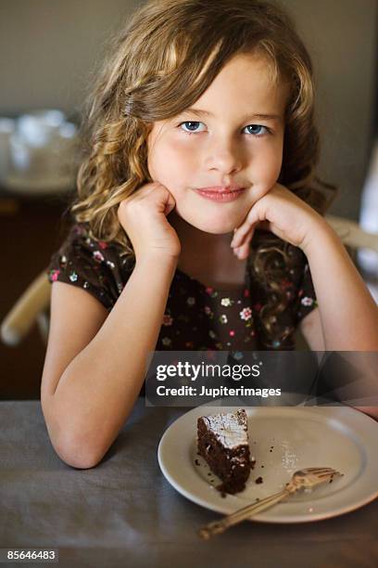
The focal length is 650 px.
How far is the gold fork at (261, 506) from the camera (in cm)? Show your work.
Opposite edges: (199, 533), (337, 470)
Actual size ≈ 10.6 cm
Size in pixels = √((337 − 199)² + (533 − 470)²) = 152 px
Depth = focal length × actual size ÷ size in pixels = 650 × 10.6 ÷ 152 = 45.3 cm
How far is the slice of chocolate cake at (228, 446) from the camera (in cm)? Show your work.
Opposite edges: (220, 412), (231, 494)
Actual size ≈ 6.2 cm
Size in pixels = √((231 − 220)² + (494 − 412)²) = 83 px
Depth = focal length × actual size ÷ size in pixels = 650 × 6.2 ÷ 83 = 48.6 cm
